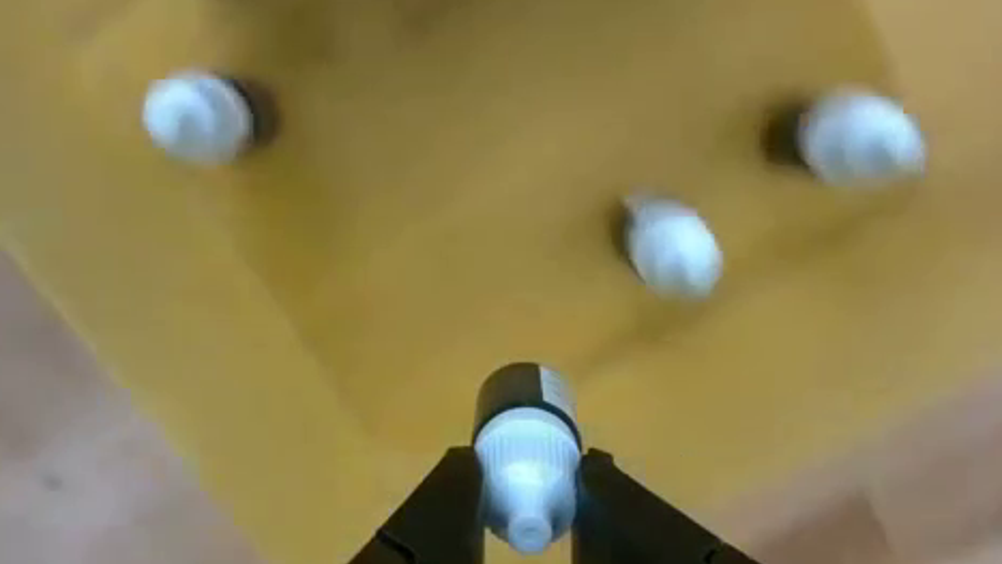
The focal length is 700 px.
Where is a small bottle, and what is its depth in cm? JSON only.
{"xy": [196, 114], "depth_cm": 13.4}
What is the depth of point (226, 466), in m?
0.210
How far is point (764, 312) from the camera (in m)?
0.195
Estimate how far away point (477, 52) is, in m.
0.171
